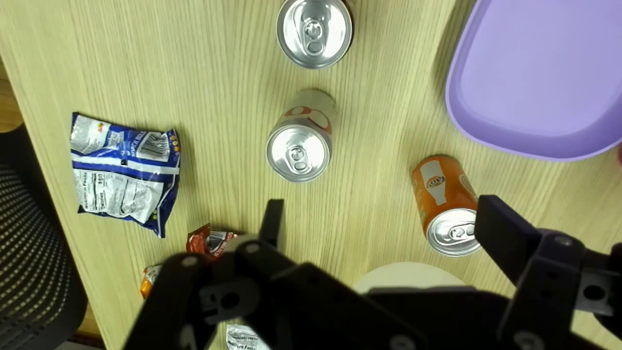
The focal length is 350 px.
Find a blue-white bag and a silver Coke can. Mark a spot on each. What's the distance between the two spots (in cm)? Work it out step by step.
Blue-white bag: pixel (124, 157), depth: about 40.2 cm
Silver Coke can: pixel (299, 148), depth: about 29.3 cm
Gap in the image plane: about 20.3 cm
Depth gap = 40.2 - 29.3 = 10.9 cm
Straight-line distance = sqrt(gap in the image plane^2 + depth gap^2) = sqrt(20.3^2 + 10.9^2) = 23.0 cm
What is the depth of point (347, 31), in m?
0.247
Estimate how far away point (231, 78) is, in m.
0.381
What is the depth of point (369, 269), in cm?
48.5
